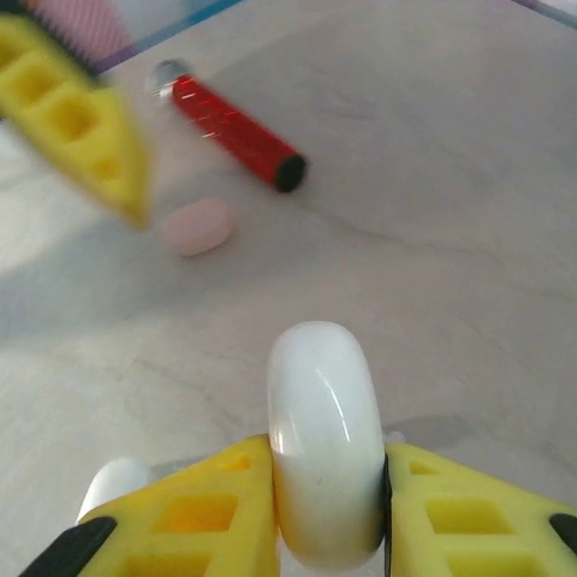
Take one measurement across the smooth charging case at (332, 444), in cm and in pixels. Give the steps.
True size ~ 2.0 cm
Edges: (271, 451), (384, 439)
Size in pixels = sqrt((384 - 271)**2 + (451 - 439)**2) = 114 px
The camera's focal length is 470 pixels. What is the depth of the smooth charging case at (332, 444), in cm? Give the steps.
Distance from the camera = focal length * true size / size in pixels = 470 * 2.0 / 114 = 8.2 cm
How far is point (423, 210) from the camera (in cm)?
39.5
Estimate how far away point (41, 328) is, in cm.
39.6
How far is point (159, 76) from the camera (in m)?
0.489
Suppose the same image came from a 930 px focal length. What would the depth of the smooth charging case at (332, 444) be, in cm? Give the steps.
Distance from the camera = focal length * true size / size in pixels = 930 * 2.0 / 114 = 16.3 cm
